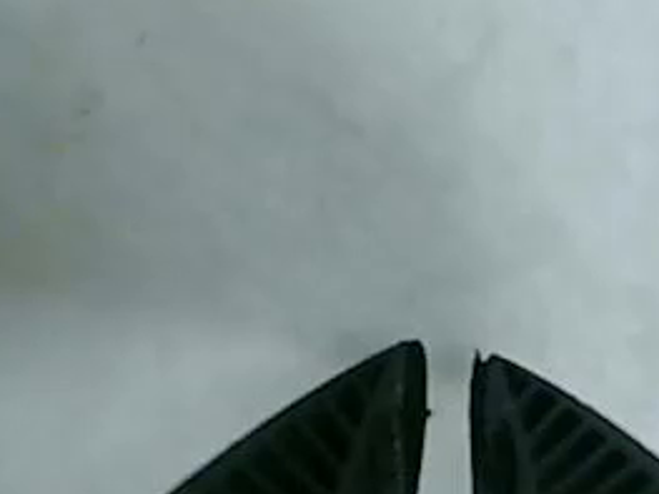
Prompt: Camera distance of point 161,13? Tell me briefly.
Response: Close to 12.7 cm.

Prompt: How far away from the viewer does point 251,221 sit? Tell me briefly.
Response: 13.6 cm or so.

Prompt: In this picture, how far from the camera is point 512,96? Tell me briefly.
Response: 12.4 cm from the camera.

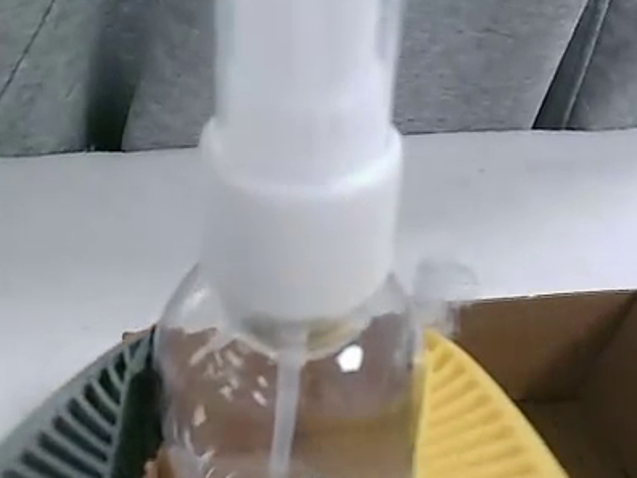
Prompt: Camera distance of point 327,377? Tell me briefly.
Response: Close to 9.9 cm.

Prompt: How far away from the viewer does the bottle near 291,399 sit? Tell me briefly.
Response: 9.9 cm or so.

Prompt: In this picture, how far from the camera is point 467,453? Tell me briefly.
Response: 9.7 cm from the camera.

